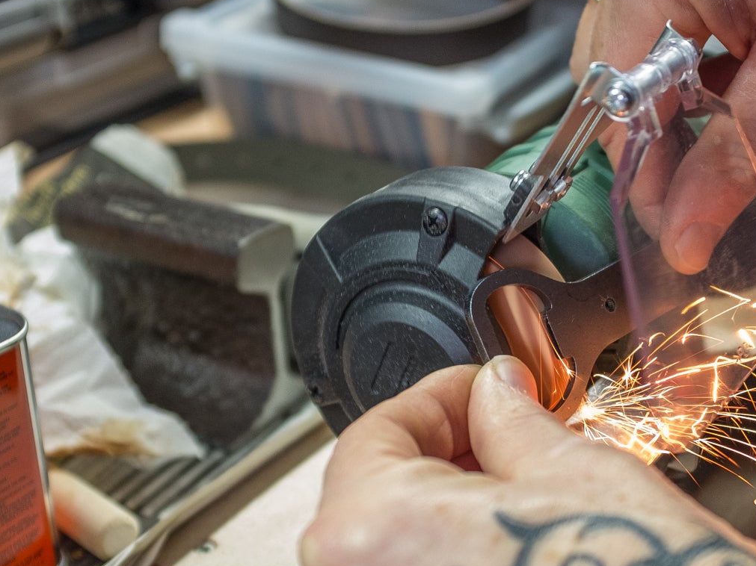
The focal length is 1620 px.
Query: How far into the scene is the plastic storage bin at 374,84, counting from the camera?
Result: 1088 mm
